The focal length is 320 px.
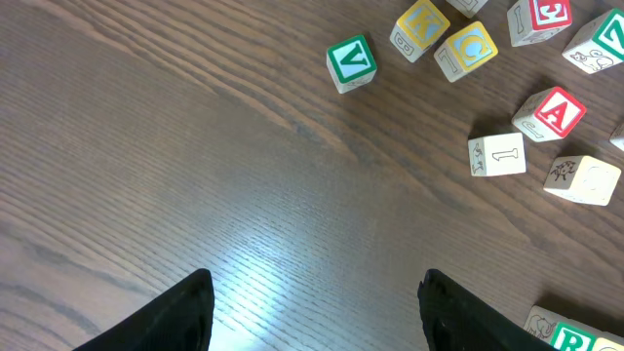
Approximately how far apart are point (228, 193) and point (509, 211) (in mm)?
240

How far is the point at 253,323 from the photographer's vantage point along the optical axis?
276 mm

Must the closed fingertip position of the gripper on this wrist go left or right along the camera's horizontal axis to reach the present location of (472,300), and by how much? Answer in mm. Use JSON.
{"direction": "right", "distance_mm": 37}

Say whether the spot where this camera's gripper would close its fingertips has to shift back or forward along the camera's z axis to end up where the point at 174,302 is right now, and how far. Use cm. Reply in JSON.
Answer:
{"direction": "back", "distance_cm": 2.3}

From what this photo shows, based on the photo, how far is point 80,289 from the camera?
282mm

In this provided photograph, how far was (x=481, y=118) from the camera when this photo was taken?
266mm

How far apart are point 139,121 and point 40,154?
98 millimetres

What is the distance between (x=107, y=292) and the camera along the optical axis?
28.1 cm

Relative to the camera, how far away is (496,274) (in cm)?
26.6

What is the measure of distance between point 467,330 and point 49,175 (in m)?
0.349

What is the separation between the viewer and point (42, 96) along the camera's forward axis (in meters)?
0.283

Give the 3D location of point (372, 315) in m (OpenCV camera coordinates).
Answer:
(0.050, 0.120, 0.271)

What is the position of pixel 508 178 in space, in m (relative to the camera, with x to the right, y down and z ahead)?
(0.164, 0.002, 0.266)

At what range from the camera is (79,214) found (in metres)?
0.282

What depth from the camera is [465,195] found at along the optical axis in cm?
26.7

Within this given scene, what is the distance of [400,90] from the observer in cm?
26.9

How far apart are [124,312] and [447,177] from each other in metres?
0.307

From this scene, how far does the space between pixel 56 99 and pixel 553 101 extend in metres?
0.415

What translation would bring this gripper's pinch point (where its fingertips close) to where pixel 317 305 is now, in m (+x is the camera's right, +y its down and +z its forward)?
(0.004, 0.078, 0.178)

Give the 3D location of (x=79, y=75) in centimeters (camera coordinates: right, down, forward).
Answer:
(-21.1, -9.1, 28.2)

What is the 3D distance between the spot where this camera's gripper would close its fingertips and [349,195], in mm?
180

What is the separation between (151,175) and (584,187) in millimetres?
349
